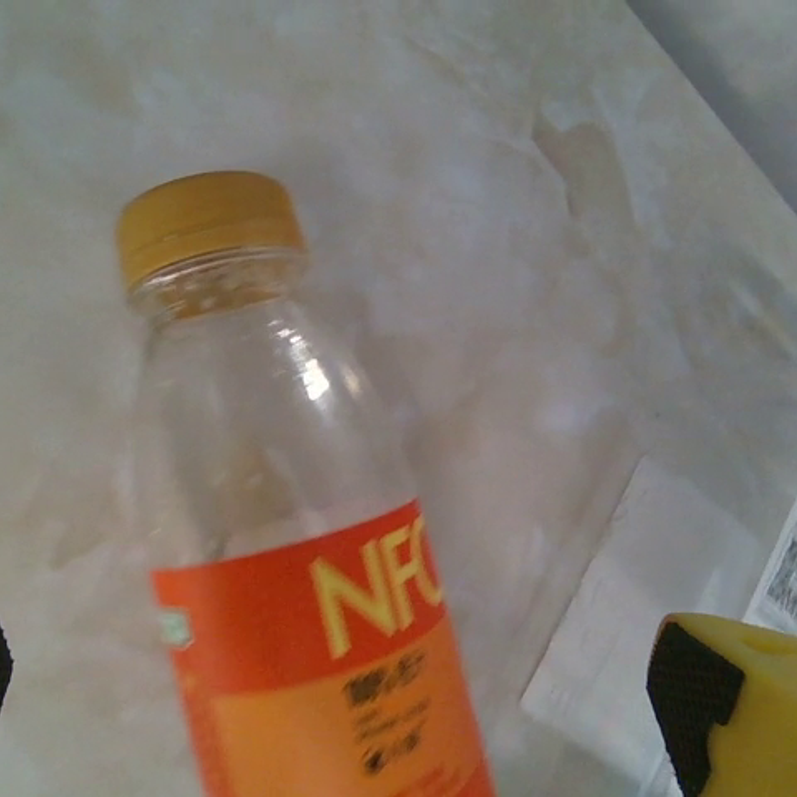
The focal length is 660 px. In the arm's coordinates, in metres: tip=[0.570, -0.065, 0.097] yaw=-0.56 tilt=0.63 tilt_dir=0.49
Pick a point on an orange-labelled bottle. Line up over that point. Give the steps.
Orange-labelled bottle: at (301, 550)
Spot straight below the gripper: (292, 615)
Gap right in the picture ≈ 0.002 m
Gap up in the picture ≈ 0.010 m
Picture right, in the arm's axes = (cos(yaw), sin(yaw)) = (cos(-0.56), sin(-0.56)) = (0.847, -0.531)
Picture up, in the arm's axes = (-sin(yaw), cos(yaw)) = (0.531, 0.847)
Move = gap right · picture right + gap up · picture up = 0.002 · (0.847, -0.531) + 0.010 · (0.531, 0.847) = (0.007, 0.007) m
Goal = tip + move = (0.570, -0.065) + (0.007, 0.007) = (0.577, -0.058) m
Length of the move = √(0.007² + 0.007²) = 0.010 m
Lined up to begin with (within 0.02 m)? 0.010 < 0.02, so yes
